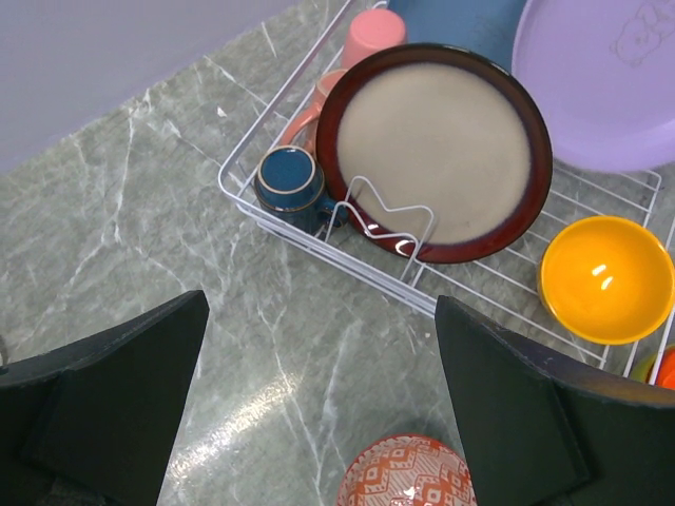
Which object is closer to the gripper's fingertips in 3D space, the dark-red-rimmed plate seen at x=427, y=120 or the dish rack seen at x=498, y=284? Answer in JSON.
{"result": "dark-red-rimmed plate"}
To line up with the patterned pink bowl seen at x=408, y=469, does the gripper go right or left? Answer in JSON.
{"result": "right"}
If the robot picked up the dish rack seen at x=498, y=284, which way would it have to carry it in the image to reach the patterned pink bowl seen at x=408, y=469, down or up? Answer in JSON.
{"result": "down"}
